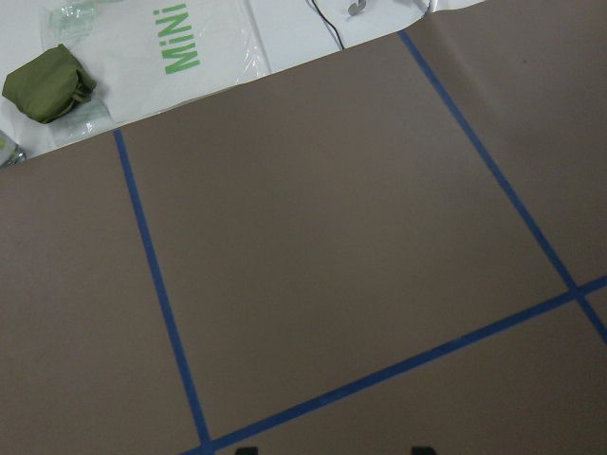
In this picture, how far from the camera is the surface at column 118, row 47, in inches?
I'd estimate 28.9 in.
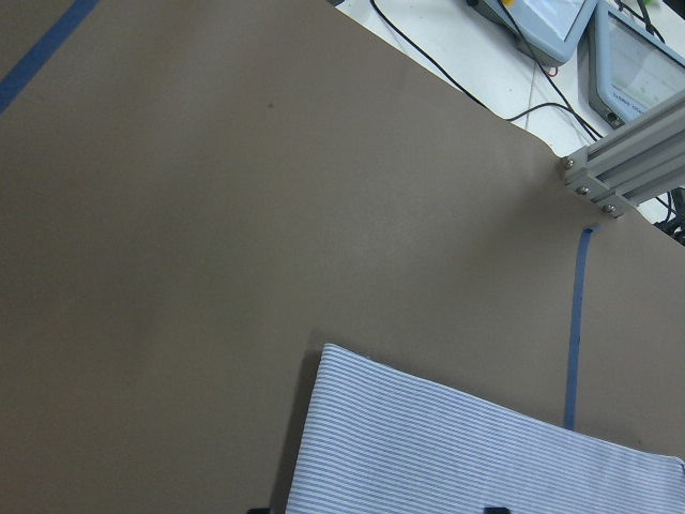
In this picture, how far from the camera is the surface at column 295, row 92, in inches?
I'd estimate 13.3 in.
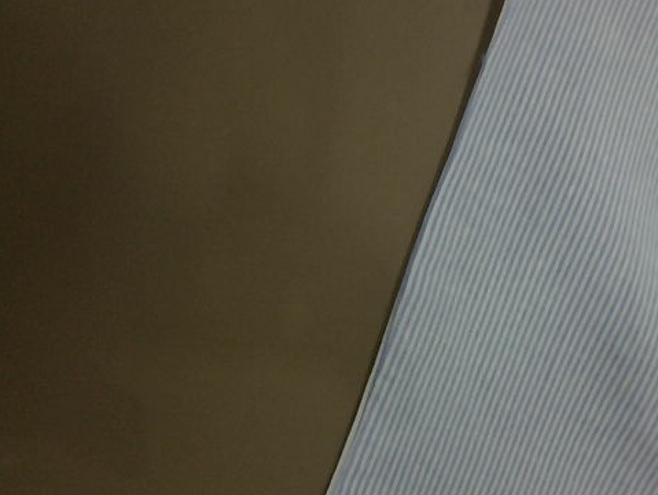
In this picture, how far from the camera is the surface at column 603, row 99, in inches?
I'd estimate 8.6 in.
